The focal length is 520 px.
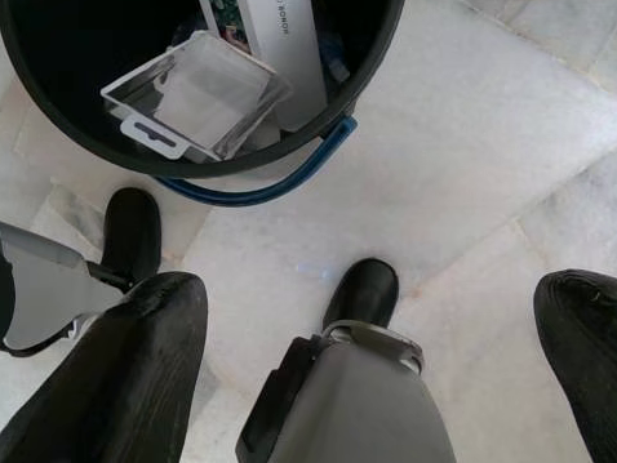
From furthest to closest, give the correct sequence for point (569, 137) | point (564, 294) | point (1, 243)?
1. point (569, 137)
2. point (1, 243)
3. point (564, 294)

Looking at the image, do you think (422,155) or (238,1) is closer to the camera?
(238,1)

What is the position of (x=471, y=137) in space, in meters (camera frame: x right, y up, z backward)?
(0.185, 0.106, -0.602)

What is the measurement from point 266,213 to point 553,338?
0.54 metres

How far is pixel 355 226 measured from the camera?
24.15 inches

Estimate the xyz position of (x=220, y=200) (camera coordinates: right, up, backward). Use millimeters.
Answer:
(-74, 25, -435)

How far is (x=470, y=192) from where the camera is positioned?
0.60 meters

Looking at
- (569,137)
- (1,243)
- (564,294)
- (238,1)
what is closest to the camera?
(564,294)

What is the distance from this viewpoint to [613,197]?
0.59 m

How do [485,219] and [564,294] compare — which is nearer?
[564,294]

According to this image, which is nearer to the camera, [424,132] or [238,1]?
[238,1]

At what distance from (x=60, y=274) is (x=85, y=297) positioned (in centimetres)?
5.2

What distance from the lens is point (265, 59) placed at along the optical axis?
502 millimetres

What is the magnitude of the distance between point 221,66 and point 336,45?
142mm

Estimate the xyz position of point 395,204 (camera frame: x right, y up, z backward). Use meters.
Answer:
(0.100, 0.030, -0.609)

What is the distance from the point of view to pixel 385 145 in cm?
61.0

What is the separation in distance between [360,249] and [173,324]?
53.8cm

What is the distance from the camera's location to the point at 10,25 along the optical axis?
372 mm

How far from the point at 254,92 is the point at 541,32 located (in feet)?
1.10

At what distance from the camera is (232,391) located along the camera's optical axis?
2.060 feet

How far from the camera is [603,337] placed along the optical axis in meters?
0.08

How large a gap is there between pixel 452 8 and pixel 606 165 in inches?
9.73

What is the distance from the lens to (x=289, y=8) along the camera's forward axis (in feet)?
1.54
